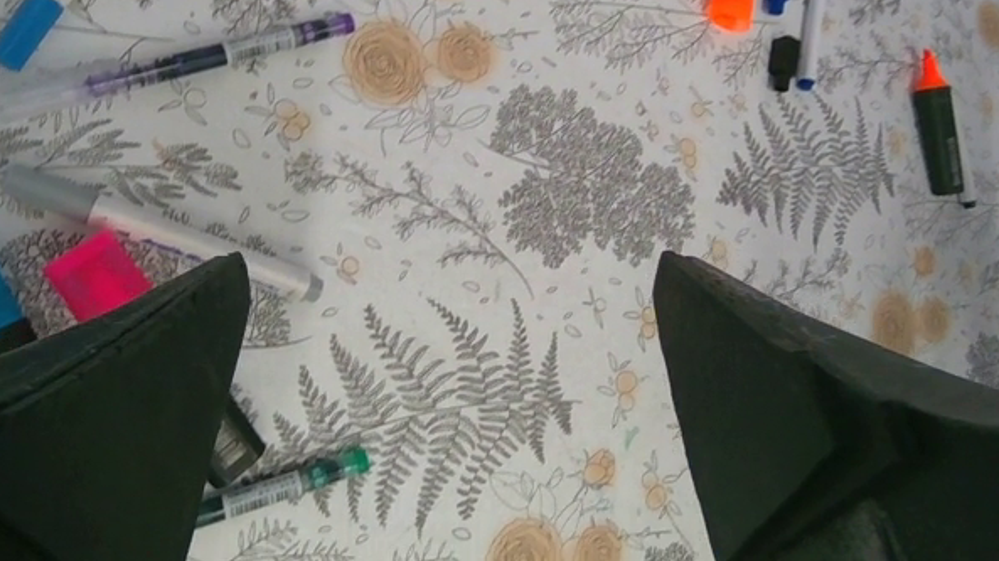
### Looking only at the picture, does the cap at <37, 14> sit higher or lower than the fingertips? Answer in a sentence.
The cap at <37, 14> is higher in the picture.

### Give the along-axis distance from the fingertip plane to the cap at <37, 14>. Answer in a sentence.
In the pointing direction, the distance still to close between the jaws and the cap at <37, 14> is 13.5 centimeters.

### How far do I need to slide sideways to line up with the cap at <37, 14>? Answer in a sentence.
The lateral shift required before the jaws line up with the cap at <37, 14> is 15.3 centimeters to the left.

